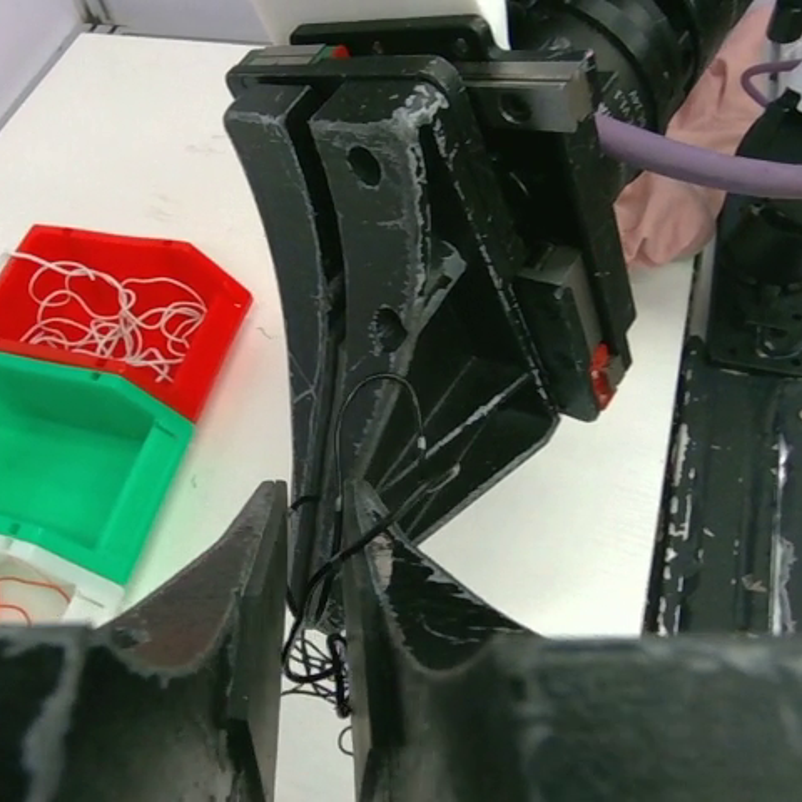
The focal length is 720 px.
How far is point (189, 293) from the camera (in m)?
0.57
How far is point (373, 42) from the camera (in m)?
0.14
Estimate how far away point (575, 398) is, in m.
0.17
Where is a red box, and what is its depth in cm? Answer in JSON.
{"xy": [44, 301], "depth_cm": 57.5}
